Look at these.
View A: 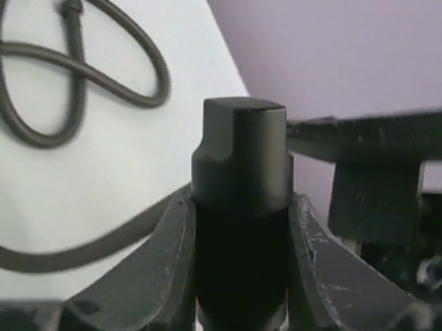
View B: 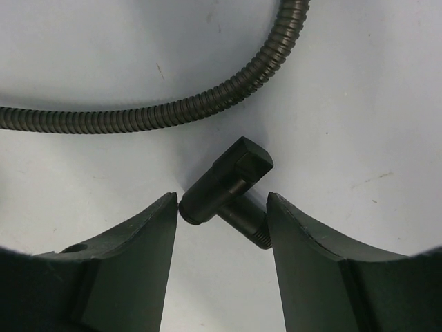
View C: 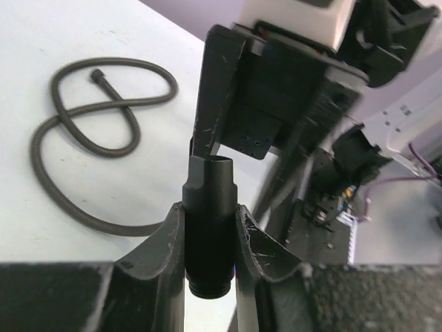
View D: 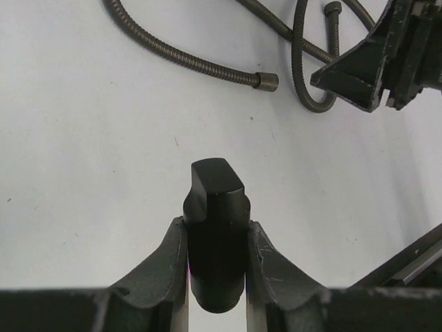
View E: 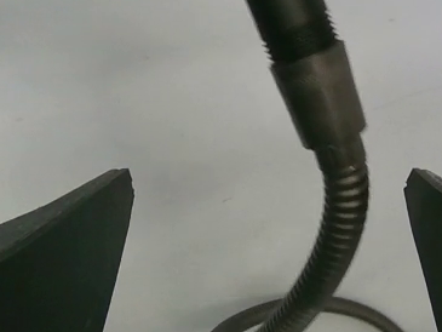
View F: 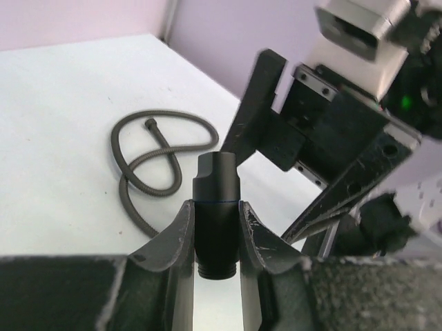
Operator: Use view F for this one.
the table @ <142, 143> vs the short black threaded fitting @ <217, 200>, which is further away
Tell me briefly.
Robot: the table
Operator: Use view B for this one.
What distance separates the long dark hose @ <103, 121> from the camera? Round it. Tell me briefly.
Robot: Roughly 16 centimeters.
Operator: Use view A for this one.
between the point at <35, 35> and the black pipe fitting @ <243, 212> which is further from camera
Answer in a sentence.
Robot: The point at <35, 35>, it's more distant.
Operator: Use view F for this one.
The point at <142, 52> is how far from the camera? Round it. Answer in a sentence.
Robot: I'd say 74 centimeters.
